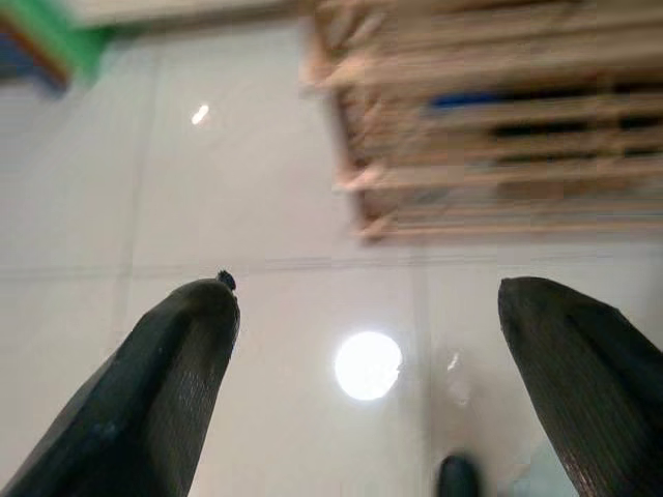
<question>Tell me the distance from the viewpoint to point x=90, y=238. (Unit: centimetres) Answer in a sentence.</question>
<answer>Looking through the camera, point x=90, y=238 is about 89.0 centimetres away.</answer>
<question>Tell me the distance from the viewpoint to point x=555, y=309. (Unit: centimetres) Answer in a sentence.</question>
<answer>Looking through the camera, point x=555, y=309 is about 7.7 centimetres away.</answer>
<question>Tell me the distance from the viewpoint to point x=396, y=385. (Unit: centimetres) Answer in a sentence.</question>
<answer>Looking through the camera, point x=396, y=385 is about 71.6 centimetres away.</answer>
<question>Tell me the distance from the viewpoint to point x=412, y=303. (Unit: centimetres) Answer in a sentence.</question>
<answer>Looking through the camera, point x=412, y=303 is about 75.7 centimetres away.</answer>
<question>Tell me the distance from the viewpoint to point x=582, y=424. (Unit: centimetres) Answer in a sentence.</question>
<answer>Looking through the camera, point x=582, y=424 is about 7.3 centimetres away.</answer>
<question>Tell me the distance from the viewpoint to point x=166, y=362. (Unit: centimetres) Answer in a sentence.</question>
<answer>Looking through the camera, point x=166, y=362 is about 6.6 centimetres away.</answer>
